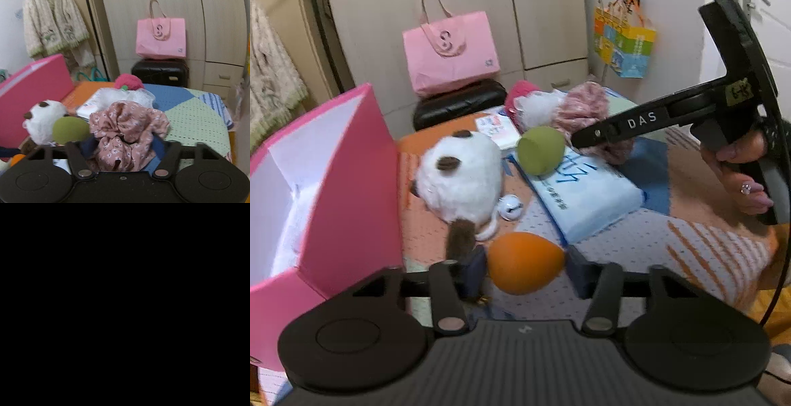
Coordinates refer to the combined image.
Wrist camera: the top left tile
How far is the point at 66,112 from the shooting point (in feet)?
0.663

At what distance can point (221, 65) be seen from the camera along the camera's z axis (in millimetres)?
718

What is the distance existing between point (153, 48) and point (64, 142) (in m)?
0.740

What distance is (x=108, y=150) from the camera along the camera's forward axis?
0.370 feet

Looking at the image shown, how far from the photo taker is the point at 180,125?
0.608 ft

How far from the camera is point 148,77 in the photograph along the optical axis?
0.778m

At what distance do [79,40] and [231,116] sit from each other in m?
1.413

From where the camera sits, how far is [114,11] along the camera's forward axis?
2.608 ft

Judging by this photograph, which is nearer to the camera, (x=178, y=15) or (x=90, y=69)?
(x=178, y=15)

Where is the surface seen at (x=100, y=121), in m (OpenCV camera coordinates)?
(-0.026, 0.021, 0.132)

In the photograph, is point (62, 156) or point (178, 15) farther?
point (178, 15)

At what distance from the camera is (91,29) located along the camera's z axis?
105.2cm

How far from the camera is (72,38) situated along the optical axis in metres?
0.953

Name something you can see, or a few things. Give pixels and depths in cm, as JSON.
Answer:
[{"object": "pink floral scrunchie", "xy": [128, 121], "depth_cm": 12.9}, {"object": "red plush", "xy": [128, 82], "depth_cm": 21.9}]

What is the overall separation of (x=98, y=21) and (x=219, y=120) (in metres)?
1.191

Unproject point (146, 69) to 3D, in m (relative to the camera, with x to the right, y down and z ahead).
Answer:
(0.131, -0.193, 0.762)

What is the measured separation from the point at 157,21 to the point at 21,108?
0.821 metres

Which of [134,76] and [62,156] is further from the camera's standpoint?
[134,76]
